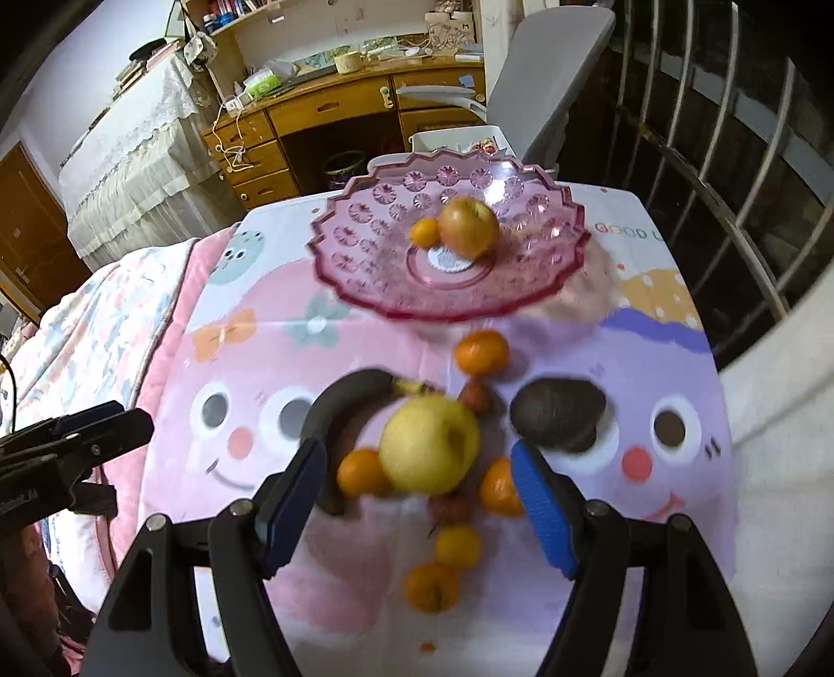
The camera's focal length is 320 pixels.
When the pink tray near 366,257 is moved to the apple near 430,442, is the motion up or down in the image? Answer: Down
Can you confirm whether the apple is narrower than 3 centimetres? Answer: Nope
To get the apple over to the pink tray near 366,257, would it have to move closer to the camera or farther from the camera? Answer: Farther
